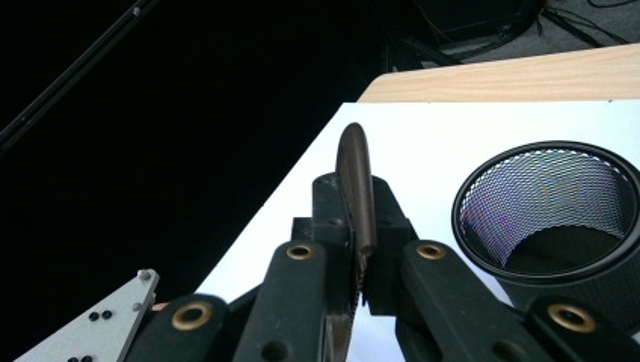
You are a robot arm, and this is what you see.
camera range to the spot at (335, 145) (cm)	54
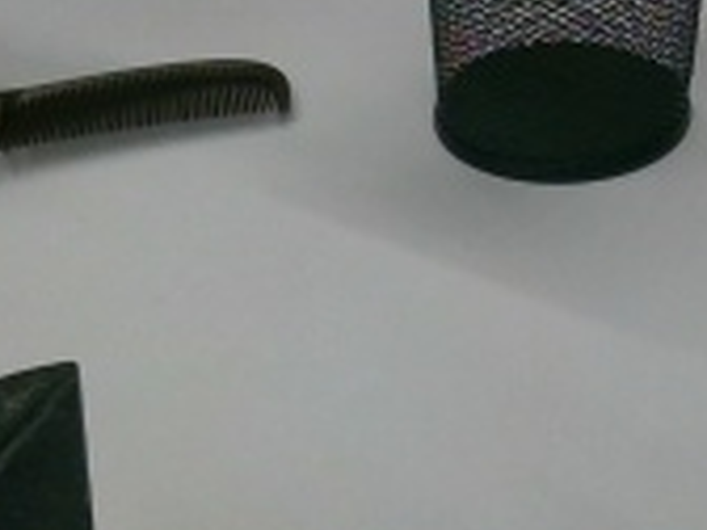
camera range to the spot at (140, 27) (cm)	41
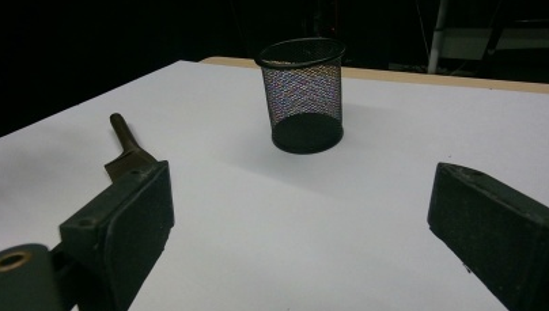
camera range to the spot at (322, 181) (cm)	28
